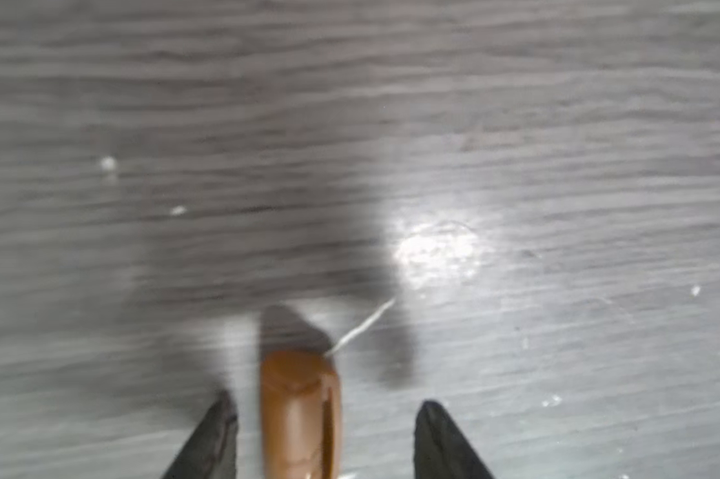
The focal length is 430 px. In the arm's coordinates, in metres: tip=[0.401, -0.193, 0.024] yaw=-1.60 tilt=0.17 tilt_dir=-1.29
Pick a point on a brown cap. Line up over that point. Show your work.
Brown cap: pixel (294, 458)
Going straight down, the gripper lands at: (318, 430)
Offset right in the image ≈ -0.006 m
Offset up in the image ≈ 0.002 m
Image right, in the arm's axes = (cos(yaw), sin(yaw)) = (cos(-1.60), sin(-1.60)) = (-0.029, -1.000)
Image up, in the arm's axes = (-sin(yaw), cos(yaw)) = (1.000, -0.029)
Move = offset right × image right + offset up × image up = -0.006 × (-0.029, -1.000) + 0.002 × (1.000, -0.029) = (0.002, 0.006) m
Goal = tip + move = (0.401, -0.193) + (0.002, 0.006) = (0.403, -0.187) m
Distance to move = √(0.002² + 0.006²) = 0.006 m
Lined up before the move (within 0.02 m)? 0.006 < 0.02, so yes
